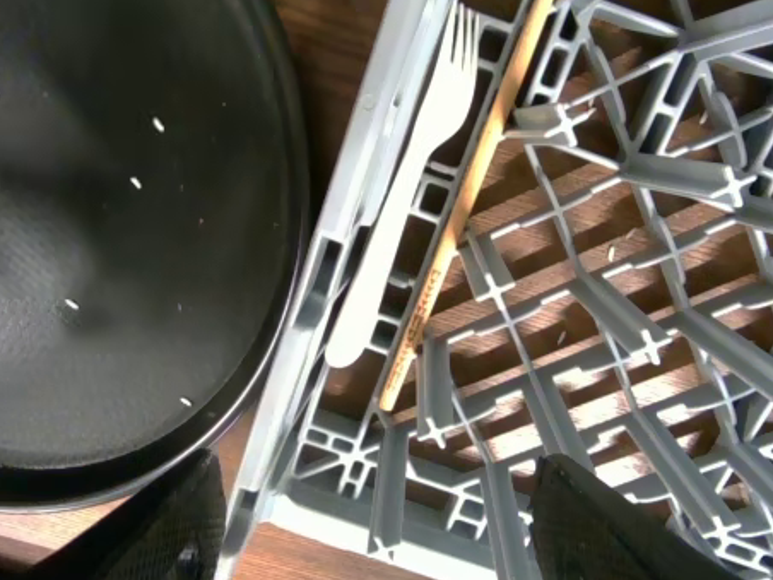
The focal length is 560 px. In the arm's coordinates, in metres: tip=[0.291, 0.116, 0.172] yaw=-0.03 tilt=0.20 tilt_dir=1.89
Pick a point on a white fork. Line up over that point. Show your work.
White fork: at (401, 194)
Spot straight below the gripper: (405, 266)
Error right in the picture ≈ -0.002 m
Error up in the picture ≈ 0.035 m
Picture right, in the arm's axes = (cos(yaw), sin(yaw)) = (cos(-0.03), sin(-0.03)) = (1.000, -0.030)
Picture up, in the arm's axes = (-sin(yaw), cos(yaw)) = (0.030, 1.000)
Move = error right × picture right + error up × picture up = -0.002 × (1.000, -0.030) + 0.035 × (0.030, 1.000) = (-0.001, 0.035) m
New position = tip + move = (0.291, 0.116) + (-0.001, 0.035) = (0.290, 0.151) m
Distance to move = √((-0.001)² + 0.035²) = 0.035 m
Lined up to begin with (within 0.02 m)? 0.035 ≥ 0.02, so no
